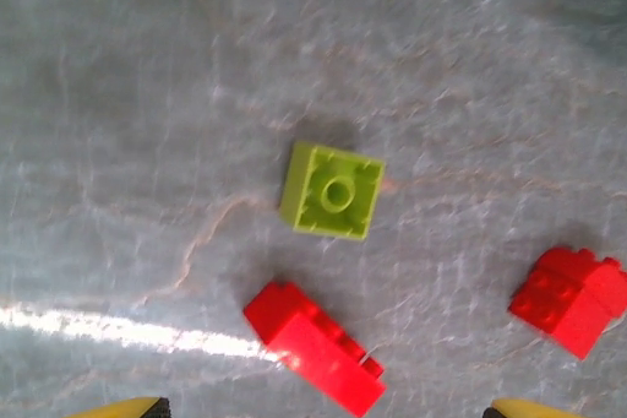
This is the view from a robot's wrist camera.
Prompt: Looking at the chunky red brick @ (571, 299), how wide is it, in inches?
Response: ~2.0 in

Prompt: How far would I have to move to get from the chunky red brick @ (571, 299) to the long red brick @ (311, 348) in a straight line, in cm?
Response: ~14.8 cm

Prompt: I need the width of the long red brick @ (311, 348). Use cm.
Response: ~2.5 cm

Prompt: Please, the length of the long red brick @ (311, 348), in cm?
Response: ~7.0 cm

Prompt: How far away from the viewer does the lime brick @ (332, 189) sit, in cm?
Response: ~19.1 cm

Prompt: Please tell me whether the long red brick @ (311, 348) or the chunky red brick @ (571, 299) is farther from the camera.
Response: the chunky red brick

